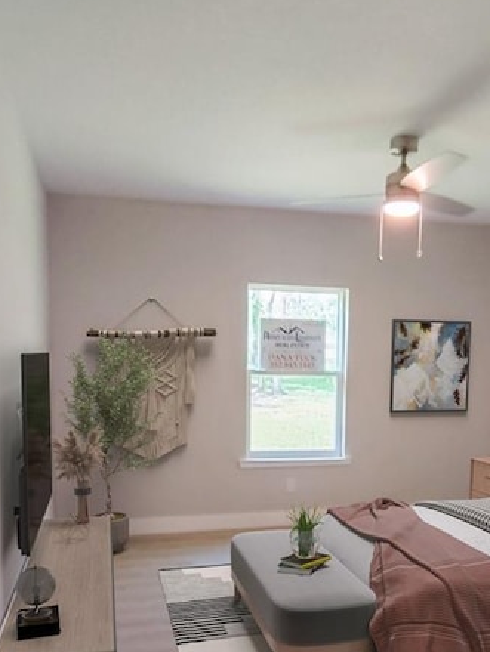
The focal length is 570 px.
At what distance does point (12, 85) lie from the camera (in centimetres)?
274

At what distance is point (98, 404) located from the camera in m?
4.09

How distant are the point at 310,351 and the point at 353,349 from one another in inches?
15.6

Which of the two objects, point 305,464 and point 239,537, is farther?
point 305,464

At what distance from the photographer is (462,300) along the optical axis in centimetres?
537

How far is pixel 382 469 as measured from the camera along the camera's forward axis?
5.12 m

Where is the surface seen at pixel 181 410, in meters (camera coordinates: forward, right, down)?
(4.72, -0.52, 0.73)

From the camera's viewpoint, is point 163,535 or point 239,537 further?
point 163,535

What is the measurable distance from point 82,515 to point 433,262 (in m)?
3.79

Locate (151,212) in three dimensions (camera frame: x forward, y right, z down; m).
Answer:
(4.81, -0.74, -0.87)

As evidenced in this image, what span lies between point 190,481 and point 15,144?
113 inches

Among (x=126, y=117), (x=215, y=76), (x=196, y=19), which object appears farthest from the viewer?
(x=126, y=117)

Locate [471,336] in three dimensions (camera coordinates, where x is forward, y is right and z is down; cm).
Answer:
(539, 216, 13)

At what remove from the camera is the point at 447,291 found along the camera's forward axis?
17.5 feet

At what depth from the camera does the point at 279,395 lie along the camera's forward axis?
16.5 feet

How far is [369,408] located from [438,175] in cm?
264

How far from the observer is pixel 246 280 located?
4.93 m

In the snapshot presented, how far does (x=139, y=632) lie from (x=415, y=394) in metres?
3.32

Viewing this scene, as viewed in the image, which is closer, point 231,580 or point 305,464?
point 231,580

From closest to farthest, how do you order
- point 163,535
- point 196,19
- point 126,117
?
point 196,19
point 126,117
point 163,535

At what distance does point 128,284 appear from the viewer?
15.5 feet

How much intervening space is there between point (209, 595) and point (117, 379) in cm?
168

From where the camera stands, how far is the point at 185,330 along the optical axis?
15.4ft
